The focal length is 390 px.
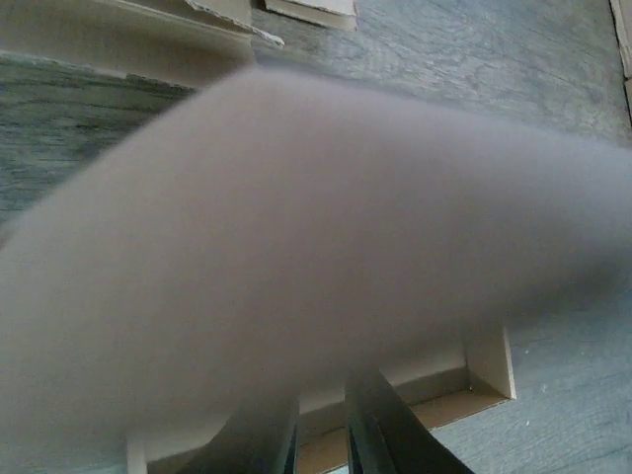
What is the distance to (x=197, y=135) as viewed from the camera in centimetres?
19.3

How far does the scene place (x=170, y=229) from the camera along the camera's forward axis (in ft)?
0.597

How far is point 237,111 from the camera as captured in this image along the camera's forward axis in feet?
0.681

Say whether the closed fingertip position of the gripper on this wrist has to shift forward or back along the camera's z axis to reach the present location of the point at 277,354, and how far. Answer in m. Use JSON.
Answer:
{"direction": "forward", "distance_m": 0.104}

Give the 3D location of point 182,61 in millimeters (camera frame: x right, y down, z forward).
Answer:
(-58, -76, 162)

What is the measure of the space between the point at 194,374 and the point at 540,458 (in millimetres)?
251

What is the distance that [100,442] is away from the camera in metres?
0.154

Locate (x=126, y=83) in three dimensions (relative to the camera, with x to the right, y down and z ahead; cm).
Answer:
(-8.9, -7.2, 17.6)

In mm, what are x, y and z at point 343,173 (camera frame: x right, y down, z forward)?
(15, -43, 247)

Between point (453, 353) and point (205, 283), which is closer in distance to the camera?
point (205, 283)

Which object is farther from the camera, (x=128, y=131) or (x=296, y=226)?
(x=296, y=226)

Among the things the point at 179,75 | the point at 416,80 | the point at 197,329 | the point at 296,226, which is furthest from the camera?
the point at 416,80

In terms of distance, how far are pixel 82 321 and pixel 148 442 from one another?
58 millimetres

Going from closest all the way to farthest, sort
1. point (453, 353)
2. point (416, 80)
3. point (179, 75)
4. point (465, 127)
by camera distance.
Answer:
point (179, 75) → point (453, 353) → point (416, 80) → point (465, 127)

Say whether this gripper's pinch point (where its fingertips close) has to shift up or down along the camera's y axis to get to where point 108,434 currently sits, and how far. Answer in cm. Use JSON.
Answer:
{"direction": "down", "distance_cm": 4.5}

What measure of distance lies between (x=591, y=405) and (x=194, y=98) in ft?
1.205

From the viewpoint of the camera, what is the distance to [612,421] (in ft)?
1.049

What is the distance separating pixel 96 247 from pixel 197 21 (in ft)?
0.372

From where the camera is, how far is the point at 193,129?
7.56 inches

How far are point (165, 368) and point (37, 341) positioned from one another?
0.167 ft

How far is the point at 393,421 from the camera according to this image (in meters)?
0.061

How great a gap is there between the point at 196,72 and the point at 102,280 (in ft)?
0.322

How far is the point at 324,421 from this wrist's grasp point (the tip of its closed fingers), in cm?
12.6

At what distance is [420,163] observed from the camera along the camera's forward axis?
28.4cm

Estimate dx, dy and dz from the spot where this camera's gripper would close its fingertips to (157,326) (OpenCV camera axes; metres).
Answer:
(-0.074, 0.004, 0.079)

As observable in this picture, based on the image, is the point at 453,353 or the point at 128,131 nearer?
the point at 128,131

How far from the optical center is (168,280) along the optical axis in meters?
0.180
